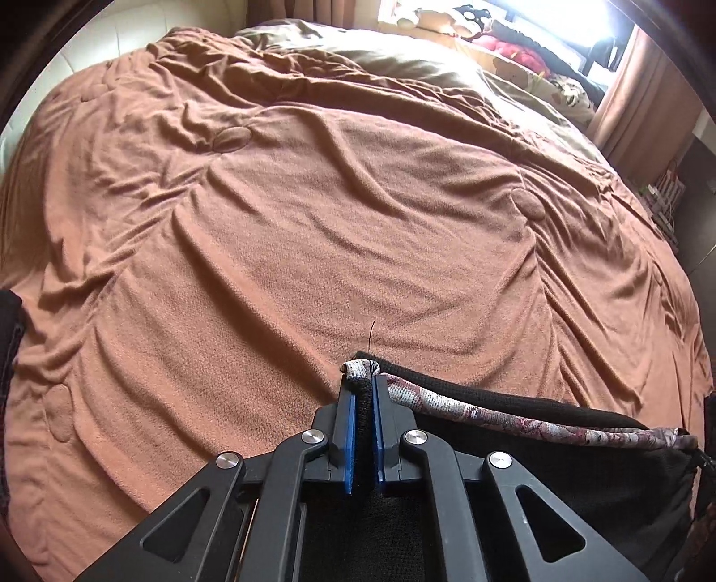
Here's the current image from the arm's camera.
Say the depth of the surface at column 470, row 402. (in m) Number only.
0.136

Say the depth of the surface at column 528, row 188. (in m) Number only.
0.304

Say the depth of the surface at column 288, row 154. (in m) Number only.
0.276

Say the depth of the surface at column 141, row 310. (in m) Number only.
0.166

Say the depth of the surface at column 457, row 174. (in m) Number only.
0.292

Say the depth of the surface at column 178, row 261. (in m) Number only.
0.194

